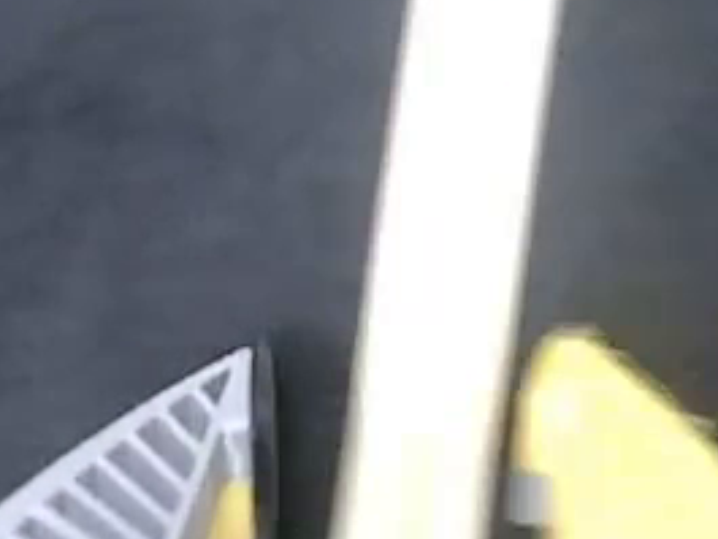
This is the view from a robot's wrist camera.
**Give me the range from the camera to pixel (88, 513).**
~0.103 m

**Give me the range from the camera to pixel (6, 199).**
~0.131 m

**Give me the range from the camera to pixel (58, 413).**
~0.133 m

